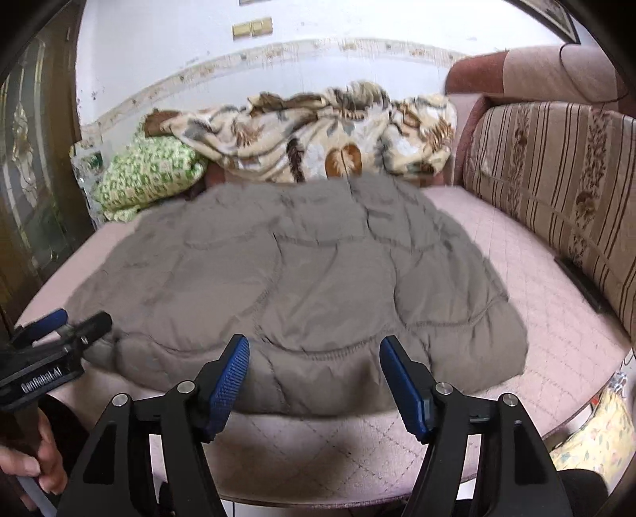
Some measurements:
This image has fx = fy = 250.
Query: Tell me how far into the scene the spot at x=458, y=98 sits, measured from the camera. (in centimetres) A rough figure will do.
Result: 61 cm
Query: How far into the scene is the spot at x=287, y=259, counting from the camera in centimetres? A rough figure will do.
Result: 19 cm
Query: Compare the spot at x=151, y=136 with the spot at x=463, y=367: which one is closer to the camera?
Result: the spot at x=463, y=367
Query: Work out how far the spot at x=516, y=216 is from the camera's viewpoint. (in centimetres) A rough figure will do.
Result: 46 cm
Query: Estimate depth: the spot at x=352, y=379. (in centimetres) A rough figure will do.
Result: 14 cm
